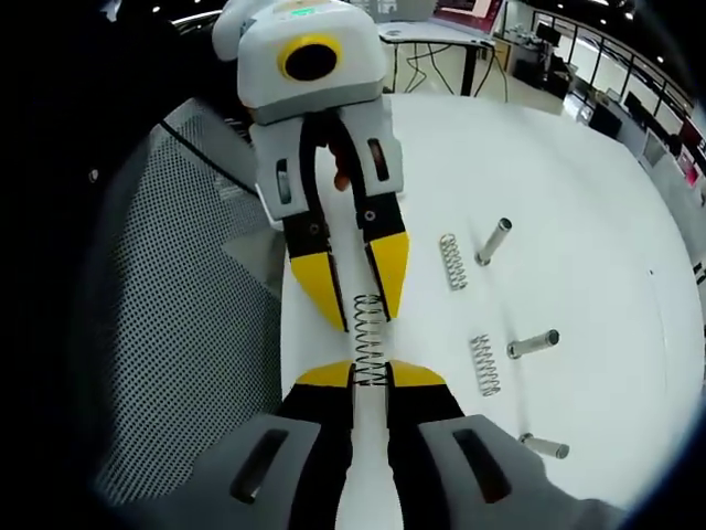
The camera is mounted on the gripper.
Estimate the true distance between the point at (521, 175) and the point at (198, 254). Report lengths in inches. Just the number.

16.1

Estimate the true distance between the point at (368, 87) and the point at (531, 336). Report lengths in inches. Just the number.

9.1

Estimate the true distance between the point at (495, 325) and the point at (509, 283). Report lengths in inches. Just the number.

1.8

Tell me how far into the scene the point at (303, 299) sits, measured from the camera. Report lengths in inches. Just the number.

8.1

